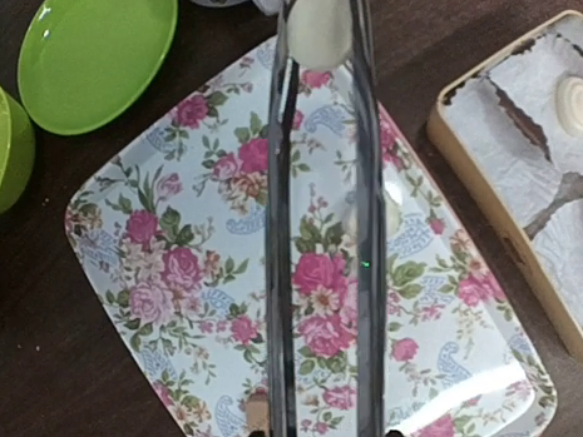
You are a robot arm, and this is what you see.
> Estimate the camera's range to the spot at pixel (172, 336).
264 millimetres
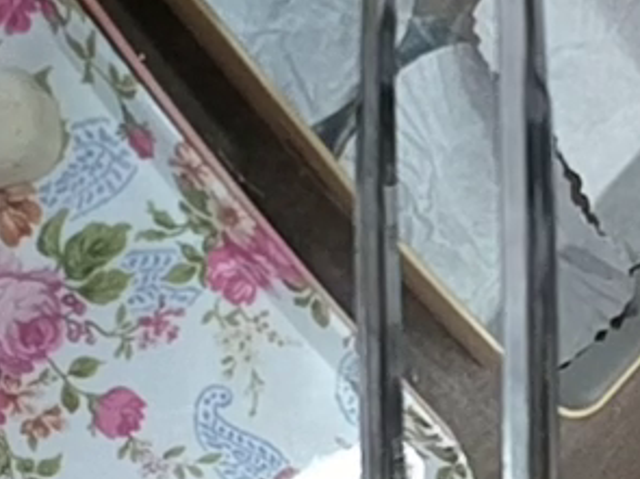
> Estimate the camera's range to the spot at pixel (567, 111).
220 millimetres
